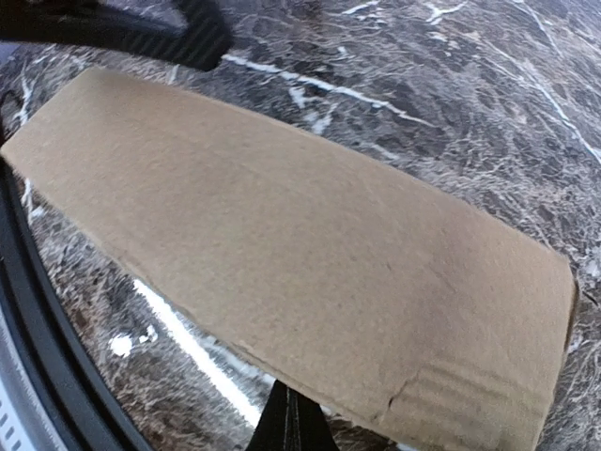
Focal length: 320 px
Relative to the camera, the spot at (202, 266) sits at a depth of 8.2 centimetres.
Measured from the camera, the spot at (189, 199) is 9.0 centimetres away.
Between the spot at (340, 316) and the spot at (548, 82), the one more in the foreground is the spot at (340, 316).
